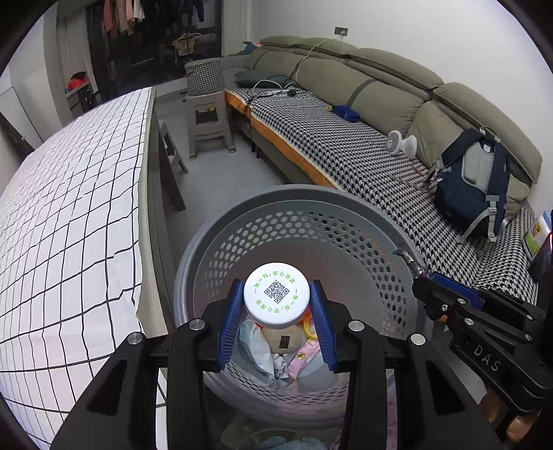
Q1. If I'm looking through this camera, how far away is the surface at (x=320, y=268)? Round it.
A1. 35 centimetres

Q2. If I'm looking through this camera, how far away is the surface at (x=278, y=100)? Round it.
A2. 116 centimetres

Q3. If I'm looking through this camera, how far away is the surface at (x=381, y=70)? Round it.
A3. 99 centimetres

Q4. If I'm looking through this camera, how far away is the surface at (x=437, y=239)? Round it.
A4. 56 centimetres

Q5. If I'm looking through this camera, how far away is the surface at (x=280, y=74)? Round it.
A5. 143 centimetres

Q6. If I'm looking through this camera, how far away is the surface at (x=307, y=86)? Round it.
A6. 136 centimetres

